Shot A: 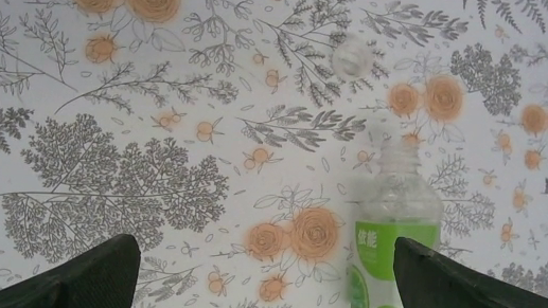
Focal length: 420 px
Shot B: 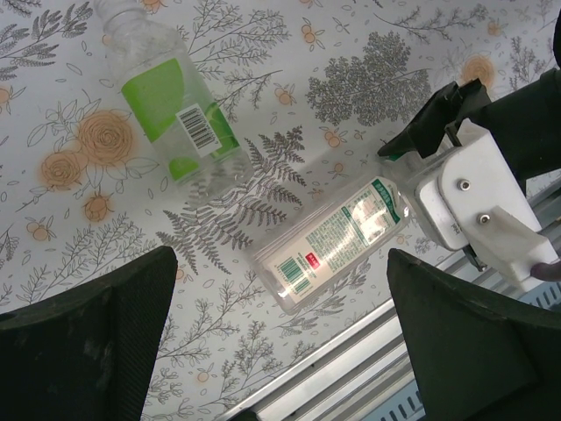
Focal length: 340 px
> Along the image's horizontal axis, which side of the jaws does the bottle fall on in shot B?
left
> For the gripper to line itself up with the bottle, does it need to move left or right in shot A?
right
